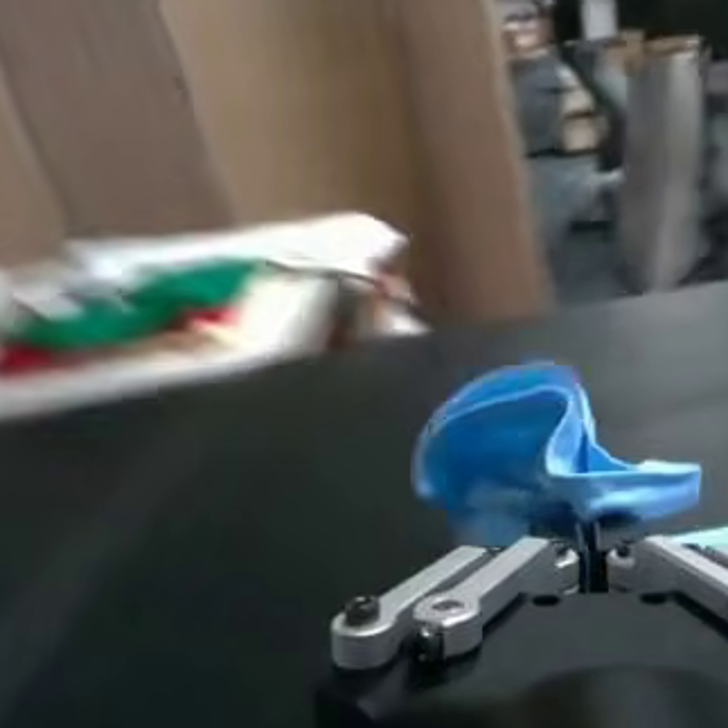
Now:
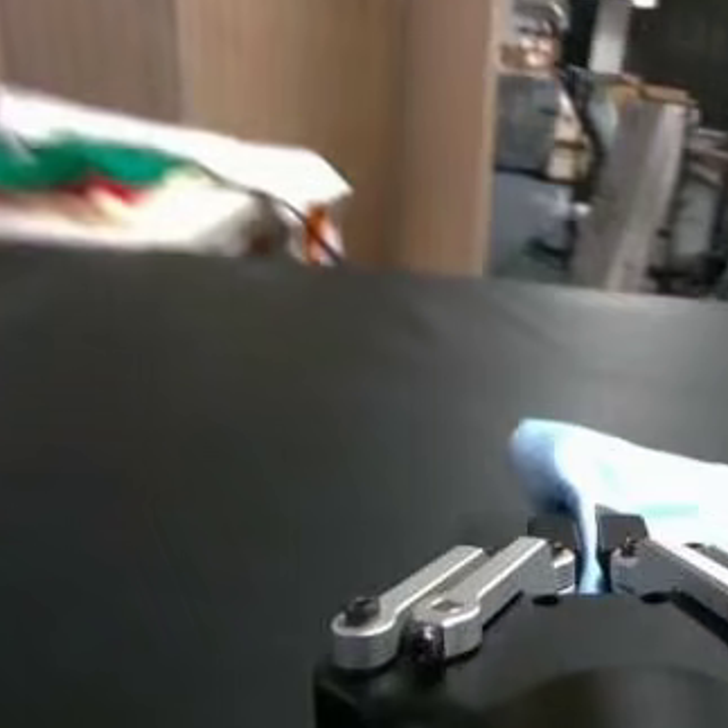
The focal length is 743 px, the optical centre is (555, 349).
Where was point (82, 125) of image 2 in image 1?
[156, 257]
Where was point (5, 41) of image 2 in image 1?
[53, 184]
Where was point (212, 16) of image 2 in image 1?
[228, 106]
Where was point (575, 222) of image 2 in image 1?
[610, 192]
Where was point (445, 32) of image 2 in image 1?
[445, 55]
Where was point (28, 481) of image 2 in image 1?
[255, 634]
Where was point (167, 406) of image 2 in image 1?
[341, 527]
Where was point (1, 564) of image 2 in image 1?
[267, 721]
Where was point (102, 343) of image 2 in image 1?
[260, 477]
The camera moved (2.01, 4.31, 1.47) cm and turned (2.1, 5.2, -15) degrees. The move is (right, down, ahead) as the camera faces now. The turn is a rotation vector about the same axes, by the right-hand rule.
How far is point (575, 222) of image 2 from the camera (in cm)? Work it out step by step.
In image 1: (610, 192)
Lens distortion: small
Without the rotation = (610, 192) rotated by (-2.1, -5.2, 15) degrees = (578, 231)
Parallax in y = 231 − 222 = 9 px, too small to triangulate
Depth by eye ≈ 358.0 cm
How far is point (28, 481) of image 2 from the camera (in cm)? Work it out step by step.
In image 1: (255, 634)
Lens distortion: small
Without the rotation = (255, 634) rotated by (-2.1, -5.2, 15) degrees = (97, 577)
Parallax in y = 577 − 481 = 96 px
Pixels from centre = 577 − 349 = 228 px
Depth = (focal length × move down − pixels from centre × move ahead) / parallax = (743 × 4.31 − 228 × 1.47) / 96 = (3202.33 − 335.16) / 96 = 2867.17 / 96 = 29.9 cm
